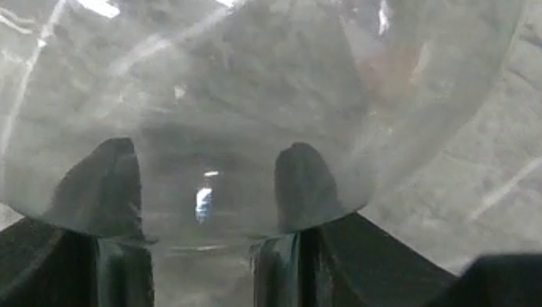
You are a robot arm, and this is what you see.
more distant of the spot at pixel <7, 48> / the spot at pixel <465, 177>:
the spot at pixel <465, 177>
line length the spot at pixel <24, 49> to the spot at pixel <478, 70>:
4.1 inches
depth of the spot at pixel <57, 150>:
5.8 inches
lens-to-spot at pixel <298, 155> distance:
6.1 inches
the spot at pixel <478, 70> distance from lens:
6.3 inches
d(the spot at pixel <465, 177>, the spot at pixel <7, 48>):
4.4 inches
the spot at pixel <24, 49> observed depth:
5.7 inches
